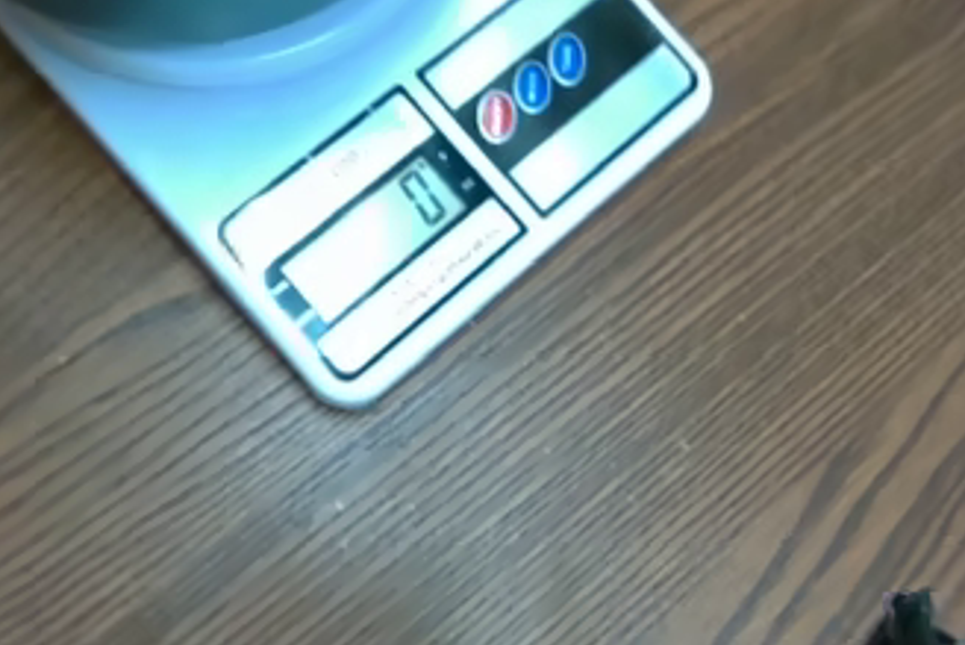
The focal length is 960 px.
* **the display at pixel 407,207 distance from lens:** 26.5 centimeters
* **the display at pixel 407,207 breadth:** 2.0 centimeters
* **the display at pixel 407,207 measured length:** 5.0 centimeters
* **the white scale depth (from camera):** 26.6 centimeters
